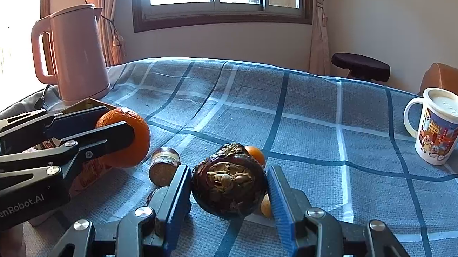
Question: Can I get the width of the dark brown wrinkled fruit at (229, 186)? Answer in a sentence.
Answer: It measures about 1.6 inches.

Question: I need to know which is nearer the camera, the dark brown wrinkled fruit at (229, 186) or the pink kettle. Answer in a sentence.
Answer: That would be the dark brown wrinkled fruit.

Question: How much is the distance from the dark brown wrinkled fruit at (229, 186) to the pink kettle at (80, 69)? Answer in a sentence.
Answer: I get 18.5 inches.

